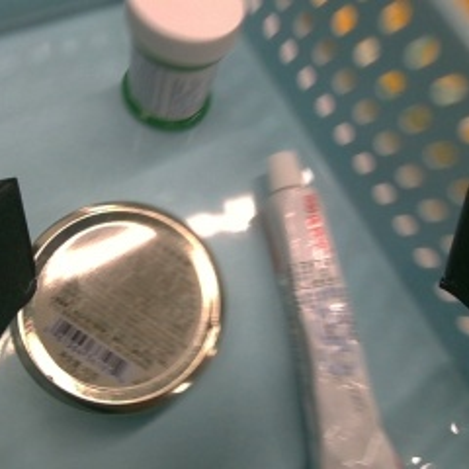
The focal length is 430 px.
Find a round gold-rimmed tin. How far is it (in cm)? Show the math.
Pixel: (118, 321)
Opposite edges: (96, 407), (146, 208)
Span in pixels = sqrt((146 - 96)**2 + (407 - 208)**2) = 205 px
Actual span ~ 6.5 cm
Depth = focal length * actual span / span in pixels = 430 * 6.5 / 205 = 13.6 cm
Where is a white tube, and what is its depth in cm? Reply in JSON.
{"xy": [346, 436], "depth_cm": 14.2}
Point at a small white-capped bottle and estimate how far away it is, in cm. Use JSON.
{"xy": [184, 30], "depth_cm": 13.6}
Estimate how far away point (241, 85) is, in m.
0.20
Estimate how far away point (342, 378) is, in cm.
14.7
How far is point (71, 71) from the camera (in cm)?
18.6
